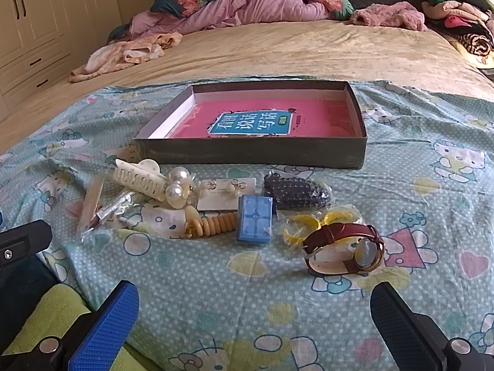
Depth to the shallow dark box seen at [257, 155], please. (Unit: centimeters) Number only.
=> 34.3
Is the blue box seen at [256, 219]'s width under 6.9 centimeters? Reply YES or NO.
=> YES
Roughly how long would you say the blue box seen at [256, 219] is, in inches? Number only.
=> 1.8
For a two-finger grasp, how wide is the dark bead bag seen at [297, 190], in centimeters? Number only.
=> 3.6
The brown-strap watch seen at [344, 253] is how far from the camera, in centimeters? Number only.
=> 25.6
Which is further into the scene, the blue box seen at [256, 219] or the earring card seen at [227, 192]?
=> earring card
